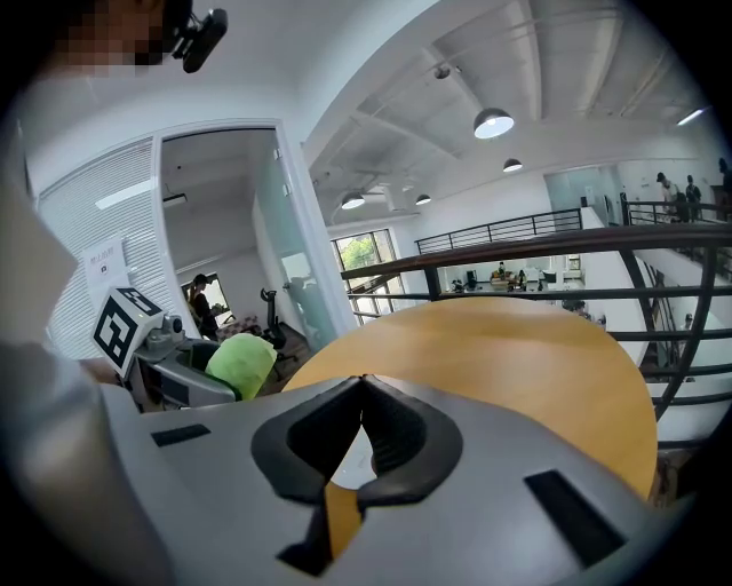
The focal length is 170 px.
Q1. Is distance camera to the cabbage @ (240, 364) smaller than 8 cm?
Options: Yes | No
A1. No

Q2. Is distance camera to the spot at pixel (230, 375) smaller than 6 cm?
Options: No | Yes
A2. No

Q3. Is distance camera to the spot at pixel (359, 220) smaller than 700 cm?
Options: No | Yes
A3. Yes

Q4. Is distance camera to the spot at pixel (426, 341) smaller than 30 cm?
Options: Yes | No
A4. No

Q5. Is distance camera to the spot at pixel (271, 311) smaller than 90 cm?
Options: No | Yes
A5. No

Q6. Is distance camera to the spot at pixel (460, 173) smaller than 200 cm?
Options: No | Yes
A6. No

